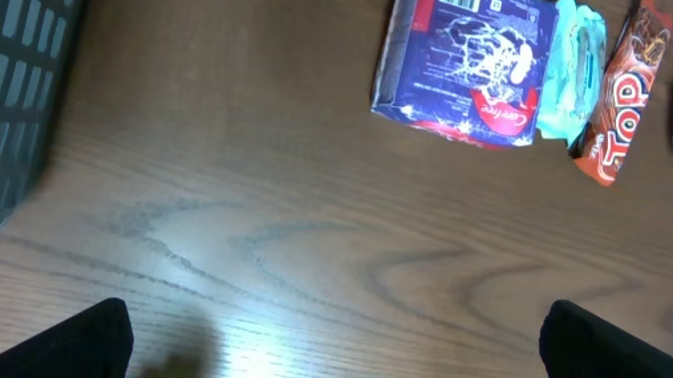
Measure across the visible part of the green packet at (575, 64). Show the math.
Real size ≈ 11.9 cm
Edge pixels: (563, 138), (585, 5)
Size in the image = √((585 - 563)² + (138 - 5)²) = 135 px
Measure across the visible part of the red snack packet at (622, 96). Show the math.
Real size ≈ 17.8 cm
Edge pixels: (590, 175), (658, 11)
Size in the image = √((658 - 590)² + (175 - 11)²) = 178 px
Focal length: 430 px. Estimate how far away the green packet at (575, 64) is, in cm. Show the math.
Depth = focal length · real size / size in the image = 430 · 11.9 / 135 = 37.9 cm
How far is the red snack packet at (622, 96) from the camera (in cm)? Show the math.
Depth = focal length · real size / size in the image = 430 · 17.8 / 178 = 43.0 cm
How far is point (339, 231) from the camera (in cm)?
38.3
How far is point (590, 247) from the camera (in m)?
0.431
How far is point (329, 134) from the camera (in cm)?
37.6
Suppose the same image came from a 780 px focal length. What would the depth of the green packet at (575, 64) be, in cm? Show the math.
Depth = focal length · real size / size in the image = 780 · 11.9 / 135 = 68.8 cm
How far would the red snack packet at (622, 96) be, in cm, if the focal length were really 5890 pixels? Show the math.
Depth = focal length · real size / size in the image = 5890 · 17.8 / 178 = 589.0 cm
